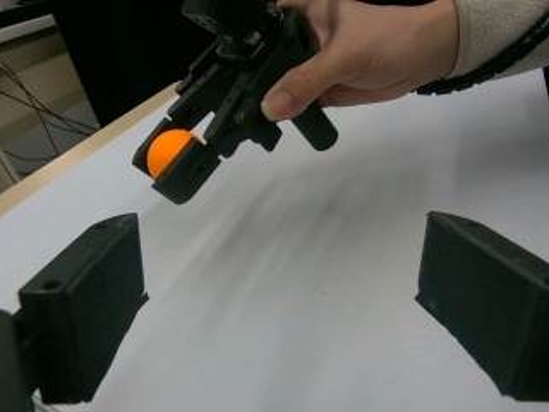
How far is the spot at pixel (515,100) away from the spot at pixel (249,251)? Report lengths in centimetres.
roughly 38.7 cm
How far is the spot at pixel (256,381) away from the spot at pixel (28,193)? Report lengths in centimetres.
roughly 40.6 cm
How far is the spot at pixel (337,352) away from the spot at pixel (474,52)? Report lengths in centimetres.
roughly 21.6 cm
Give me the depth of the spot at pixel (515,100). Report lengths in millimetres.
About 462 mm.
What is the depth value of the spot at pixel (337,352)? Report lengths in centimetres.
The spot at pixel (337,352) sits about 22.0 cm away.
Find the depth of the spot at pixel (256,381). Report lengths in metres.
Looks like 0.210 m.
